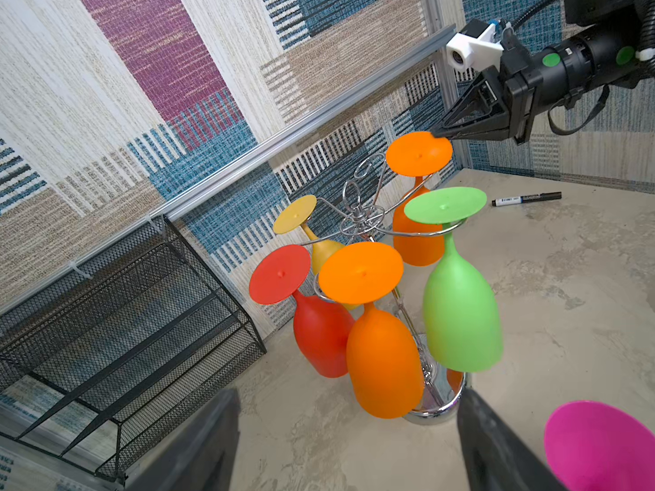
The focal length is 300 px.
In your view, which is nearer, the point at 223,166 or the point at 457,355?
the point at 457,355

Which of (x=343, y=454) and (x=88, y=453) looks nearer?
(x=343, y=454)

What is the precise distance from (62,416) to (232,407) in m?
0.744

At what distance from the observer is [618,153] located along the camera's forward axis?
61.0cm

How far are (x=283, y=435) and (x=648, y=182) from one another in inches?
35.04

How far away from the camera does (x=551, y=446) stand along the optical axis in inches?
10.39

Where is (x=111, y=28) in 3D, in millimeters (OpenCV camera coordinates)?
(-325, -309, 469)

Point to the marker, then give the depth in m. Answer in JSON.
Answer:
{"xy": [525, 199], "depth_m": 0.695}

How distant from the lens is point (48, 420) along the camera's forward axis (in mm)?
602

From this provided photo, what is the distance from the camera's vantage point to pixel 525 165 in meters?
0.806

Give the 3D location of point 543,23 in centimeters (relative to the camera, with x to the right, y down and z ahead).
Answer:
(45.0, -43.3, 58.1)

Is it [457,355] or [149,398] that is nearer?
[457,355]

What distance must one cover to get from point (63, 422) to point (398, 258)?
2.383ft

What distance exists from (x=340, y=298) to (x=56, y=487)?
0.674 meters

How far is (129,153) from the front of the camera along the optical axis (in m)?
0.532

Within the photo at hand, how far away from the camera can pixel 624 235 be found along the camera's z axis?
0.526 meters

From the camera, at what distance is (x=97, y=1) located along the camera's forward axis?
452 millimetres

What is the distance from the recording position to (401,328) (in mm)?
302
